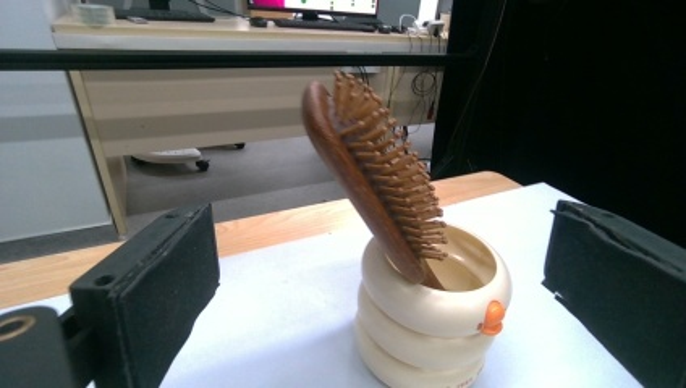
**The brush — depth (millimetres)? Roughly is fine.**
166 mm or so.

